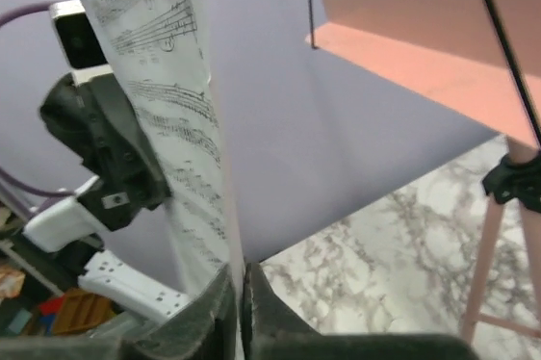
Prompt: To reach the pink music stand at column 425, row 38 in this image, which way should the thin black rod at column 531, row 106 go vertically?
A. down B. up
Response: B

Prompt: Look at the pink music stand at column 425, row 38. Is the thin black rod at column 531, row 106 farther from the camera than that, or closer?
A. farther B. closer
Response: B

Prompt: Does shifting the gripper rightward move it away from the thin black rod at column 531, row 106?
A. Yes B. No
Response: B

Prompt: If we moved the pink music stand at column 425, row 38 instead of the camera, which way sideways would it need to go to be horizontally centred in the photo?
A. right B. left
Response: B

